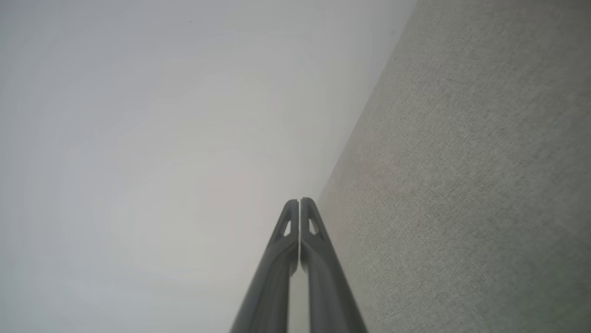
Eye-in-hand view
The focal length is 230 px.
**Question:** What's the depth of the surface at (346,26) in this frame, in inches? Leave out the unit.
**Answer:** 19.7

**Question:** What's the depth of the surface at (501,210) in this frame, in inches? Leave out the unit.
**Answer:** 5.4

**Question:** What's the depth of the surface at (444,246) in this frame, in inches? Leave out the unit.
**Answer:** 6.6

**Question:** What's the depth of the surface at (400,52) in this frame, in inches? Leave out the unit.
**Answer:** 12.1

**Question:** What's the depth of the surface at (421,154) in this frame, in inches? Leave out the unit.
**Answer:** 8.3

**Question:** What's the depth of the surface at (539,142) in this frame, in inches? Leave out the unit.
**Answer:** 4.9

